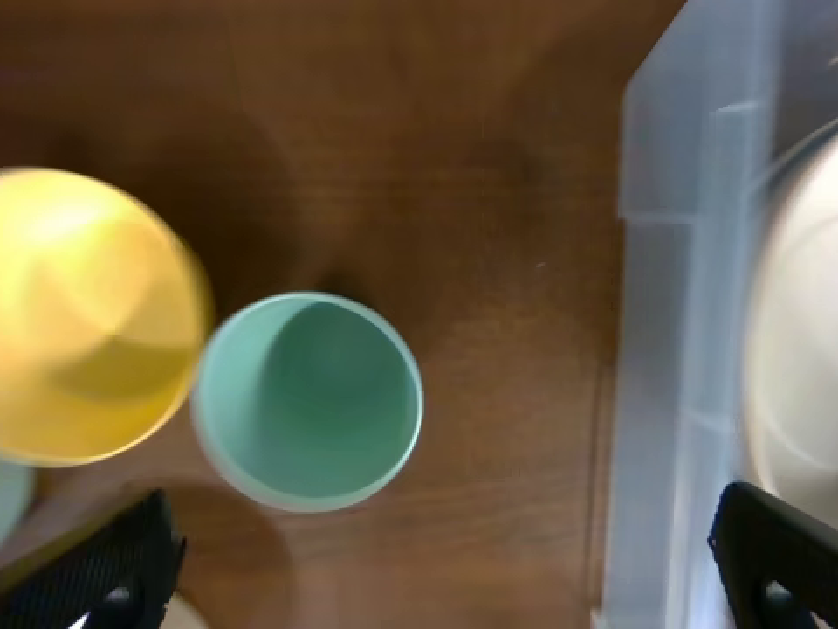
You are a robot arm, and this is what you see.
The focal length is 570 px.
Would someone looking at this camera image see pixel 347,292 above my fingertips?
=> Yes.
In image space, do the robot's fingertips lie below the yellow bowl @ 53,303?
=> Yes.
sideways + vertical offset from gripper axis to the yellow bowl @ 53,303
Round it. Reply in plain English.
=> To center the yellow bowl @ 53,303 on the tool axis, the gripper moves 19 cm to the left and 4 cm down.
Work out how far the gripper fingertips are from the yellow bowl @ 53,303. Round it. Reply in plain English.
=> The gap from the gripper tips to the yellow bowl @ 53,303 is around 26 cm.
